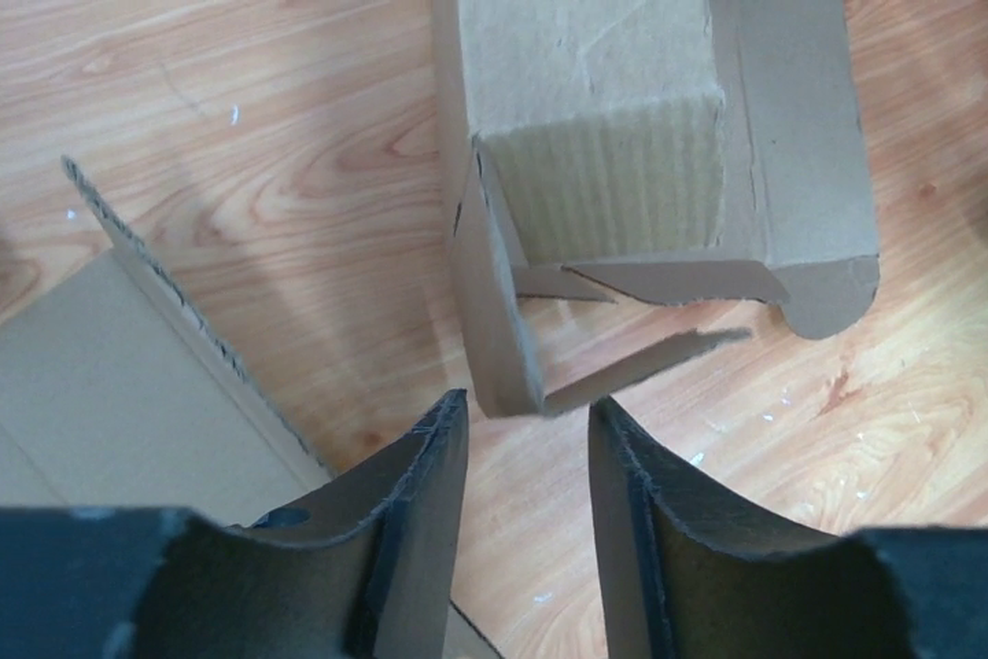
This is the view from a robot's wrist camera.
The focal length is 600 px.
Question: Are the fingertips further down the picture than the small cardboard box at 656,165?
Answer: yes

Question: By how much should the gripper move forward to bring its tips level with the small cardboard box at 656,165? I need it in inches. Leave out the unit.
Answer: 0.8

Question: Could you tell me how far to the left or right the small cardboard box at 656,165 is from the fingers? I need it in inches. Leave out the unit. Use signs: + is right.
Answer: +1.0

